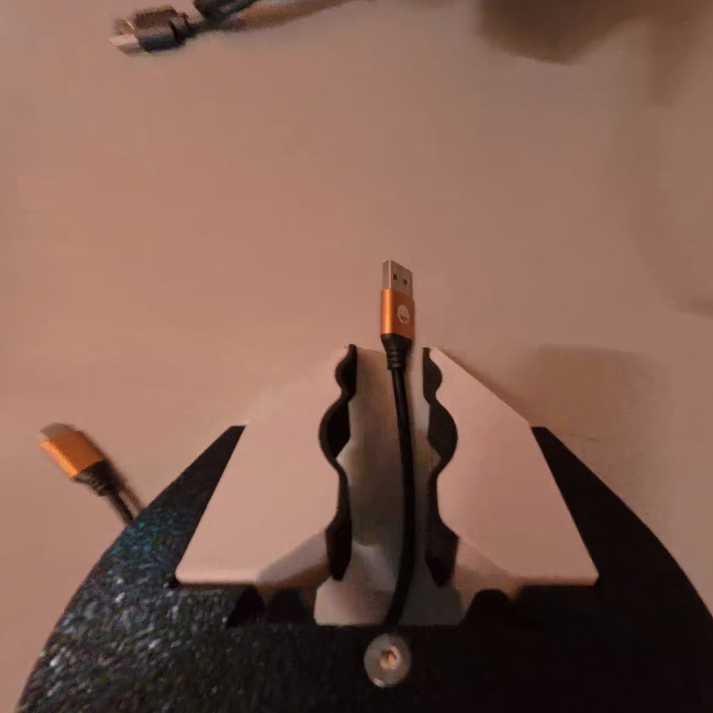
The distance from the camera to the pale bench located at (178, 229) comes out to 19 cm.
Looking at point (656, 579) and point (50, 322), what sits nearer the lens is point (656, 579).
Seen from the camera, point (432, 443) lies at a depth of 11 cm.
